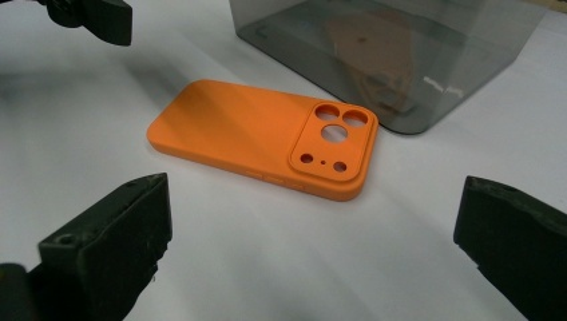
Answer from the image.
the case at (261,137) depth:
8 inches
closest between pixel (123,145) and pixel (219,19):
pixel (123,145)
pixel (123,121) depth:
9 inches
farthest of pixel (356,201) and pixel (502,59):
pixel (502,59)
depth difference (pixel (42,165) farther than pixel (471,44)):
2 inches
